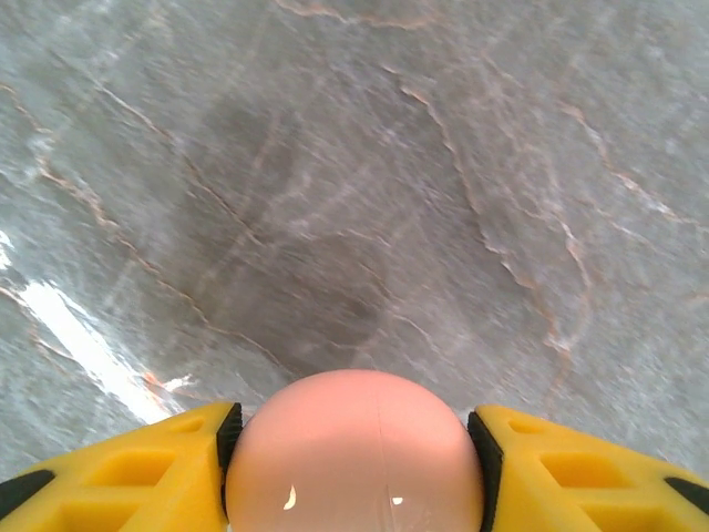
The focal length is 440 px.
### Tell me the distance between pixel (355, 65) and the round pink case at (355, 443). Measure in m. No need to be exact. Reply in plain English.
Looks like 0.08 metres.

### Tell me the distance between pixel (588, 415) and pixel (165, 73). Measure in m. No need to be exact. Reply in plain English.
Looks like 0.17 metres.

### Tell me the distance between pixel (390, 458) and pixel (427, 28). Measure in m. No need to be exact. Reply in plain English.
Looks like 0.10 metres.

